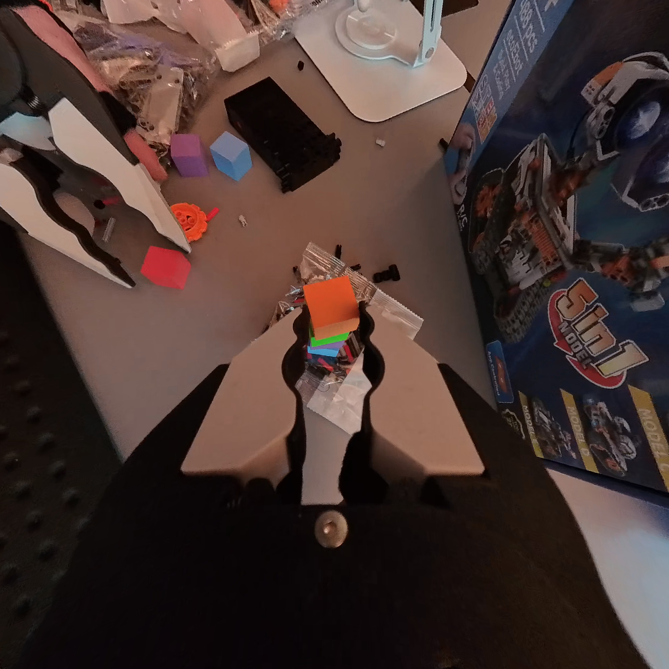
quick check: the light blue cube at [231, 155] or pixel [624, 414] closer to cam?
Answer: Pixel [624, 414] is closer.
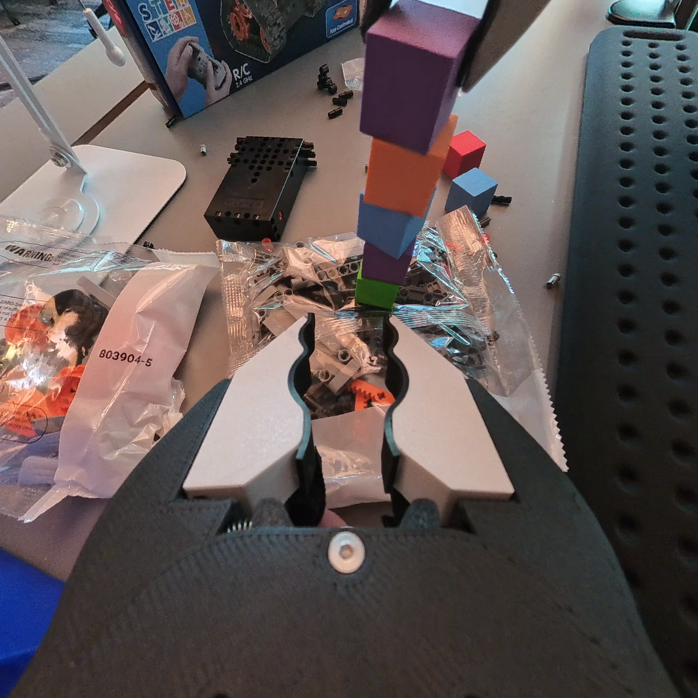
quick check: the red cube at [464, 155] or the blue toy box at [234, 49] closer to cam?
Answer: The red cube is closer.
